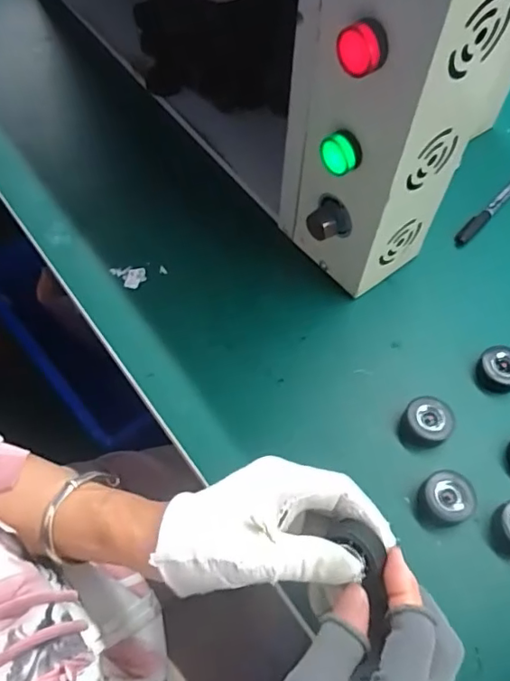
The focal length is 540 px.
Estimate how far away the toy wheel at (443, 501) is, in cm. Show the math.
Endpoints: (416, 498), (476, 498)
Physical size ≈ 4.4 cm
Size in the image = 476 - 416 = 60 px
Distance from the camera = focal length * physical size / size in the image = 540 * 4.4 / 60 = 39.6 cm
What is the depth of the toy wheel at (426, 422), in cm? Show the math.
Endpoints: (398, 423), (454, 423)
Physical size ≈ 4.5 cm
Size in the image = 454 - 398 = 56 px
Distance from the camera = focal length * physical size / size in the image = 540 * 4.5 / 56 = 43.4 cm
